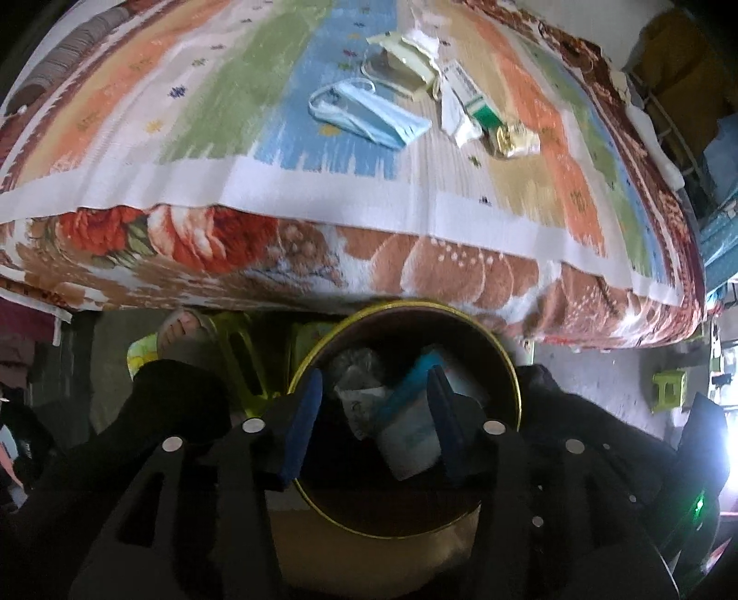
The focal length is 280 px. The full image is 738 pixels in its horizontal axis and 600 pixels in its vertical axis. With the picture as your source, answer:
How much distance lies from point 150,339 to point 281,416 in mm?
498

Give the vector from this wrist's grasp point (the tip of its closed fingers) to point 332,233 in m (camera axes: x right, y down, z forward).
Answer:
(-0.031, -0.089, 0.076)

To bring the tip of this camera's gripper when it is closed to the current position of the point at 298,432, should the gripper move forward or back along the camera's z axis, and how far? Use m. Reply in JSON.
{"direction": "back", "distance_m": 0.049}

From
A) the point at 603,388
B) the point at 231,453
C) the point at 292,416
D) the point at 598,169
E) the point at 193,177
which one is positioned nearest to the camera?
the point at 231,453

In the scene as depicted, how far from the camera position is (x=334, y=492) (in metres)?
0.248

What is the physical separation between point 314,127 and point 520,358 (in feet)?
1.526

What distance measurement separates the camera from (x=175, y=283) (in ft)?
0.869

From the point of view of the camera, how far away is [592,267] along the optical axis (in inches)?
10.59

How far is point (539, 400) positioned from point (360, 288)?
288 mm

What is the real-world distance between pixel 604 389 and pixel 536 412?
120.7 centimetres

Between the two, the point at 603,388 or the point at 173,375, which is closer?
the point at 173,375

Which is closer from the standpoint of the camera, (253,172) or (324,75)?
(253,172)

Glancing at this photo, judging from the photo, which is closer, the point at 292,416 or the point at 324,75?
the point at 292,416

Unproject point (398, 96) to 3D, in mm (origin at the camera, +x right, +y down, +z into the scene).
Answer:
(27, -227, 246)

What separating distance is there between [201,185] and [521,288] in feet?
1.007

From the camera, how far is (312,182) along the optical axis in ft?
0.665

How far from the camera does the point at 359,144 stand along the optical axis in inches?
8.59

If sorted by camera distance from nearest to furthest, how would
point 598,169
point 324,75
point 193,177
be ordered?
point 193,177
point 324,75
point 598,169

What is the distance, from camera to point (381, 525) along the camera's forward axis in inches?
8.73

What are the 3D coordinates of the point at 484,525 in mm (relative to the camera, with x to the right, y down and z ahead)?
(25, 50, 46)

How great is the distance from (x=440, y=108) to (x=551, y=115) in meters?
0.282

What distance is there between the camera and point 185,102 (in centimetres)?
18.8

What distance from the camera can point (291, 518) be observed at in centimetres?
25.5

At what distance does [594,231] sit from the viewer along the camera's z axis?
0.296 m

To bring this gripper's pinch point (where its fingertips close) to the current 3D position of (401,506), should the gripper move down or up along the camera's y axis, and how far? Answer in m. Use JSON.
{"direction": "down", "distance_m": 0.186}

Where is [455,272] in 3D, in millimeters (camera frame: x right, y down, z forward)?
(72, -29, 242)

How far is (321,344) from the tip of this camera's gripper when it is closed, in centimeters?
11.5
